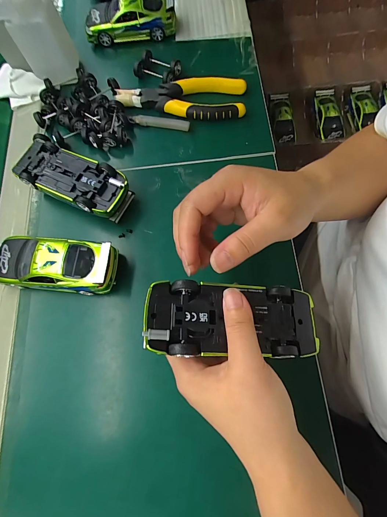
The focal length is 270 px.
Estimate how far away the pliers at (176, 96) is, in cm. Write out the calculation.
Edge pixels: (114, 94), (244, 93)
Real size parallel to the image plane ≈ 16.5 cm
Size in pixels = √((244 - 114)² + (94 - 93)²) = 130 px
Distance = focal length · real size / size in pixels = 270 · 16.5 / 130 = 34.3 cm
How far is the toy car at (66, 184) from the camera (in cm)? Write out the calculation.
Edge pixels: (23, 154), (130, 203)
Real size parallel to the image plane ≈ 13.3 cm
Size in pixels = √((130 - 23)² + (203 - 154)²) = 118 px
Distance = focal length · real size / size in pixels = 270 · 13.3 / 118 = 30.4 cm
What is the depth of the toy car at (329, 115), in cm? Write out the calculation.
Edge pixels: (323, 89), (331, 141)
Real size parallel to the image plane ≈ 11.3 cm
Size in pixels = √((331 - 323)² + (141 - 89)²) = 53 px
Distance = focal length · real size / size in pixels = 270 · 11.3 / 53 = 57.6 cm
